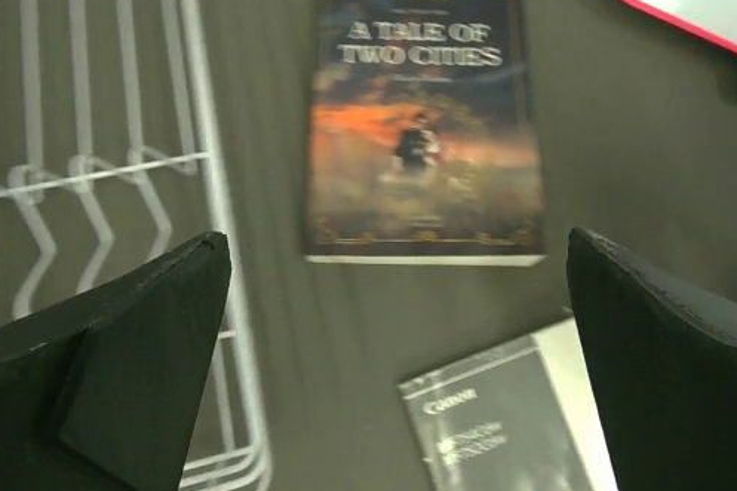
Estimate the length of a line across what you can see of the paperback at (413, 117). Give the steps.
Real size ≈ 14.5 cm
Edge pixels: (312, 117), (531, 117)
Apparent size = 531 - 312 = 219 px
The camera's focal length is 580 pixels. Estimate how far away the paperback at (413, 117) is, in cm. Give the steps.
Distance = focal length · real size / apparent size = 580 · 14.5 / 219 = 38.4 cm
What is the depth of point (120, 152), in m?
0.376
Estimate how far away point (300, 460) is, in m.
0.327
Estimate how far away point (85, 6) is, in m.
0.407
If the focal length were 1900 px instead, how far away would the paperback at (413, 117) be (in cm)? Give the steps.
Distance = focal length · real size / apparent size = 1900 · 14.5 / 219 = 125.8 cm
